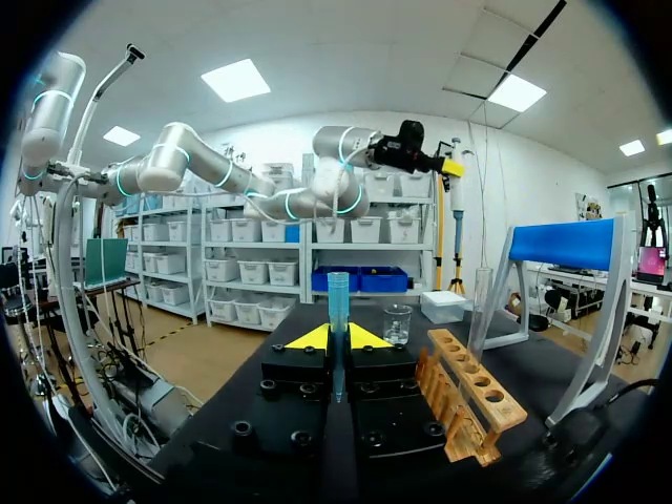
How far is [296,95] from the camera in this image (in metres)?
2.071

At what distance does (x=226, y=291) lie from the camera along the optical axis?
7.969 feet

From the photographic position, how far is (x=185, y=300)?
2.424 metres

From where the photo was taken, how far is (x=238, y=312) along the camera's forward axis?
6.662 feet

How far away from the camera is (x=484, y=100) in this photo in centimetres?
172.8

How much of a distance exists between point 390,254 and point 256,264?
1431 mm

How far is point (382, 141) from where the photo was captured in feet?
1.330

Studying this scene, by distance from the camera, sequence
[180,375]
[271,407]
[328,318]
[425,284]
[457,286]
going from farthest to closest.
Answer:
[425,284], [457,286], [180,375], [328,318], [271,407]

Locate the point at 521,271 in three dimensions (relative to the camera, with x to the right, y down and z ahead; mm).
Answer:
(389, 54, 358)

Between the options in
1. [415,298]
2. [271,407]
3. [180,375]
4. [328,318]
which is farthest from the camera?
[415,298]

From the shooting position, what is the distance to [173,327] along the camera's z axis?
188.9 centimetres

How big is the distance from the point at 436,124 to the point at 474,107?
58.4 cm

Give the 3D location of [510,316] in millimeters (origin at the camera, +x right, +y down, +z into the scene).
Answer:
(1789, 738, 1734)

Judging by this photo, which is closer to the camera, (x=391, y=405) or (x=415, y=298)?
(x=391, y=405)

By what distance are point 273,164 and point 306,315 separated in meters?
1.818

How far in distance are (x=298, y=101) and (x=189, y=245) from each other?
209.1 centimetres

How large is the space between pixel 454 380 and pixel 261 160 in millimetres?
2874

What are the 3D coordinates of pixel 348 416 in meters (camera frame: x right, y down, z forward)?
(0.010, 0.230, 0.235)

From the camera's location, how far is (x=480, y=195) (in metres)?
2.322

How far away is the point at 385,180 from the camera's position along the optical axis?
6.348 ft

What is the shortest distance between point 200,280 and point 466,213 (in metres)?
3.399

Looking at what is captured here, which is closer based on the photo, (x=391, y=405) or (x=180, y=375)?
(x=391, y=405)

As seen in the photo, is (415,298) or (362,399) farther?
(415,298)
